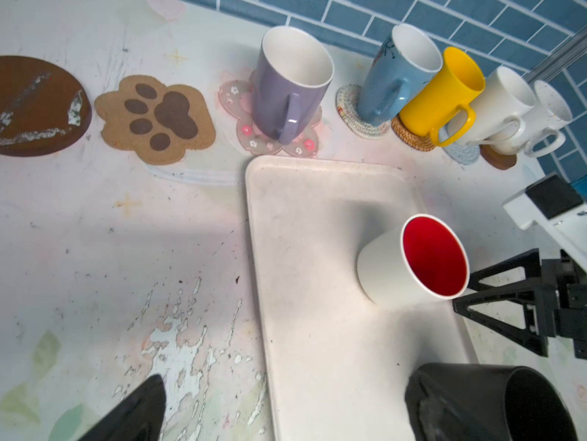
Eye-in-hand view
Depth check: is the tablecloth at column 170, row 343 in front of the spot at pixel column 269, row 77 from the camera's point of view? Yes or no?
yes
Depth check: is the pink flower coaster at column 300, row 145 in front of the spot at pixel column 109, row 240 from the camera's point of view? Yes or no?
no
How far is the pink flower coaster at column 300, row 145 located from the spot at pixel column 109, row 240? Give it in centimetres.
25.1 centimetres
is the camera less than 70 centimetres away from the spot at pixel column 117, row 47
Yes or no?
yes
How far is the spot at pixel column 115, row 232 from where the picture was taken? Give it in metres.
0.230 metres
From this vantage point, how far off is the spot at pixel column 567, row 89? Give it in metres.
0.677 metres
